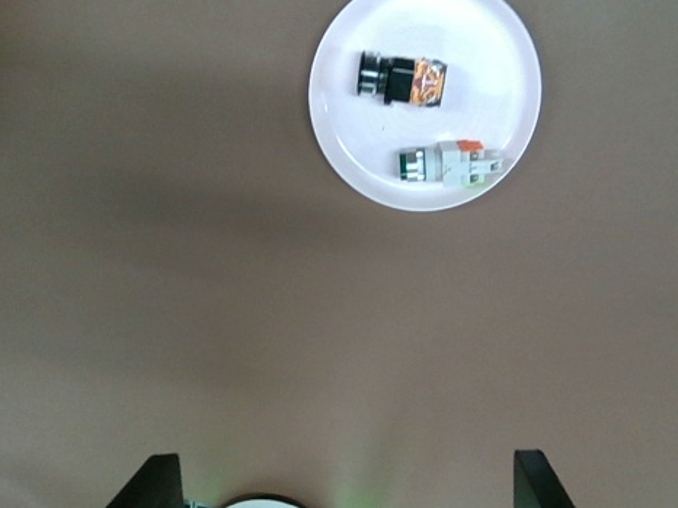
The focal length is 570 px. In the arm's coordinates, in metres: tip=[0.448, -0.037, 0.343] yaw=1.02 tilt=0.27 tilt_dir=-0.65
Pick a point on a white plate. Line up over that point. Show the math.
White plate: at (447, 18)
Going straight down, the gripper lands at: (377, 178)
Offset right in the picture ≈ 0.055 m
Offset up in the picture ≈ 0.125 m
Picture right, in the arm's axes = (cos(yaw), sin(yaw)) = (cos(1.02), sin(1.02)) = (0.523, 0.852)
Picture up, in the arm's axes = (-sin(yaw), cos(yaw)) = (-0.852, 0.523)
Move = offset right · picture right + offset up · picture up = 0.055 · (0.523, 0.852) + 0.125 · (-0.852, 0.523) = (-0.078, 0.112) m
New position = tip + move = (0.448, -0.037) + (-0.078, 0.112) = (0.370, 0.075) m
Distance to move = √((-0.078)² + 0.112²) = 0.136 m
Lined up already (within 0.02 m)? 0.136 ≥ 0.02, so no
